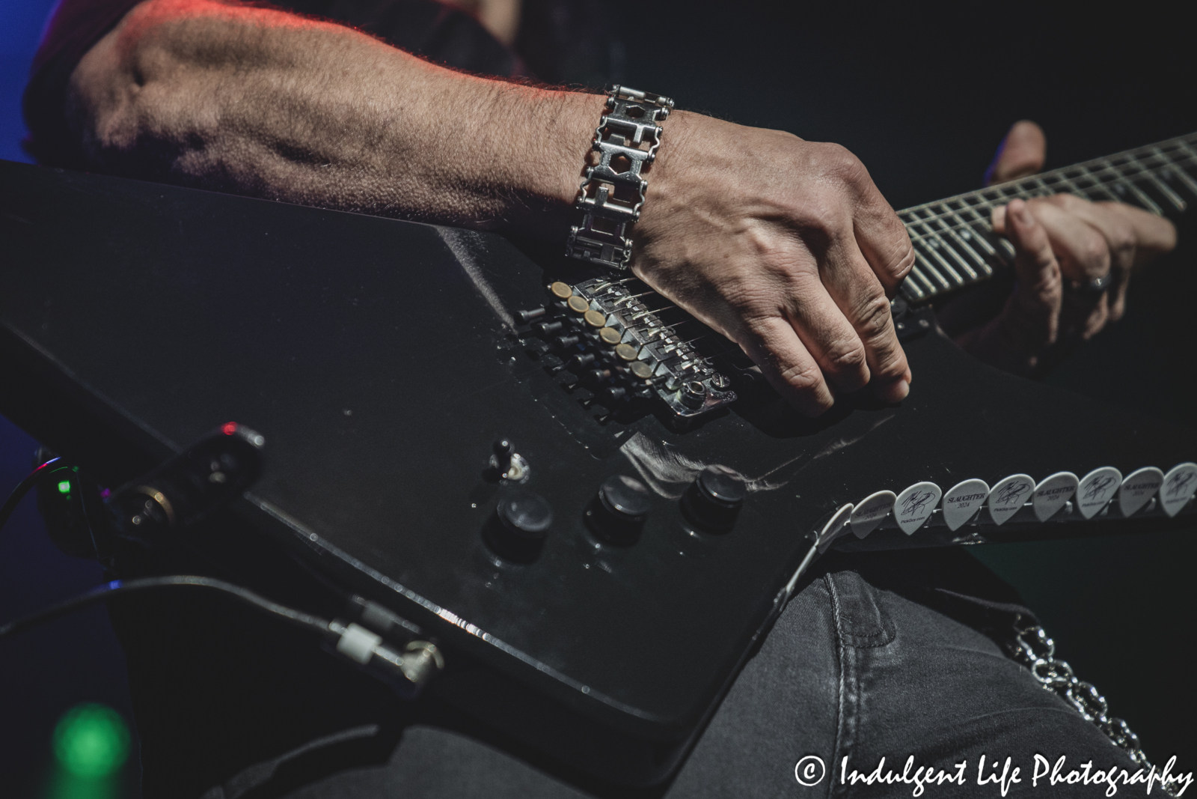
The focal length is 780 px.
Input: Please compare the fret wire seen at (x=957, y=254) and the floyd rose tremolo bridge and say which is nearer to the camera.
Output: The floyd rose tremolo bridge.
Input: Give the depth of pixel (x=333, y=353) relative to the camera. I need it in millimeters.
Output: ~242 mm.
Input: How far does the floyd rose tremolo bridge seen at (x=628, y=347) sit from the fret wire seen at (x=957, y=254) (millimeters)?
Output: ~253 mm.
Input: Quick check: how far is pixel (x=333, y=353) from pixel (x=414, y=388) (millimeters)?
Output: ~27 mm.
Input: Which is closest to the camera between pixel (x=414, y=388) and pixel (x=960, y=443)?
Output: Pixel (x=414, y=388).
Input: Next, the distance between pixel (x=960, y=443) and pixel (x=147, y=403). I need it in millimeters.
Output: ~293 mm.
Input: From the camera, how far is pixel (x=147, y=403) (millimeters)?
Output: ~211 mm.
